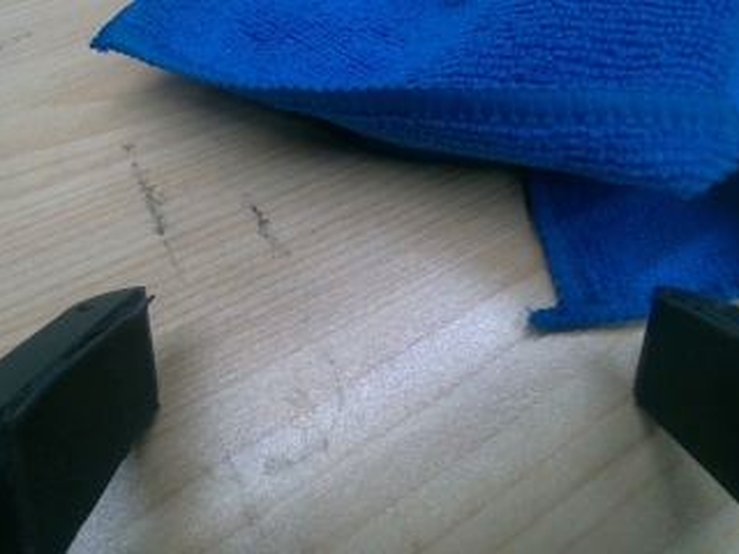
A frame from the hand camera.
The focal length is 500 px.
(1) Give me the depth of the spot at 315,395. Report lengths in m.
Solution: I'd estimate 0.097 m.
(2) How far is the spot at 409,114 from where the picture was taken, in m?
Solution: Roughly 0.105 m from the viewpoint.
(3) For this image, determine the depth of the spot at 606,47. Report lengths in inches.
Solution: I'd say 3.9 in.
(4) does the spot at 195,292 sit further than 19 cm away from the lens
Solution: No
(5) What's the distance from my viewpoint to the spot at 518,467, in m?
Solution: The camera is 0.093 m from the spot at 518,467.
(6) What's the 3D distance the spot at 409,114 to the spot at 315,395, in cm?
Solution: About 6.0 cm.
